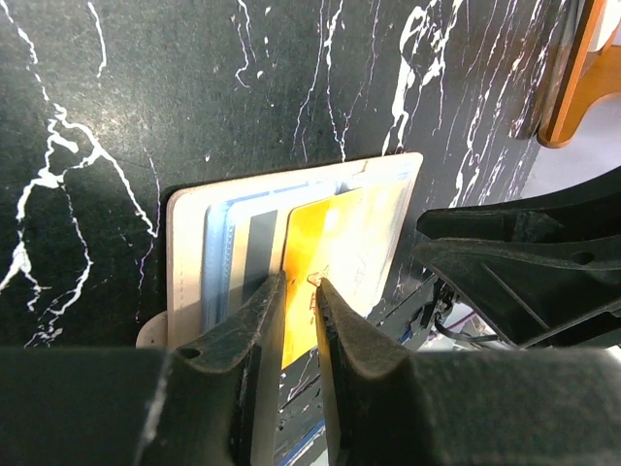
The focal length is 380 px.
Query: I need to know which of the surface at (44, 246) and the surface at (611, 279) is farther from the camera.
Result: the surface at (611, 279)
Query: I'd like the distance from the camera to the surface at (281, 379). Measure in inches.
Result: approximately 8.3 inches
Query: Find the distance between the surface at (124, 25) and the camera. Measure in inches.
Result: approximately 3.1 inches
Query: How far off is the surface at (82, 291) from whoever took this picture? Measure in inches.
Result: approximately 3.8 inches
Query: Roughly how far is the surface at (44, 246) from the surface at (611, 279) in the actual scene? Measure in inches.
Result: approximately 8.8 inches
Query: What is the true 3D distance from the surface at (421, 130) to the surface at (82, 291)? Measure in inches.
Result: approximately 7.5 inches
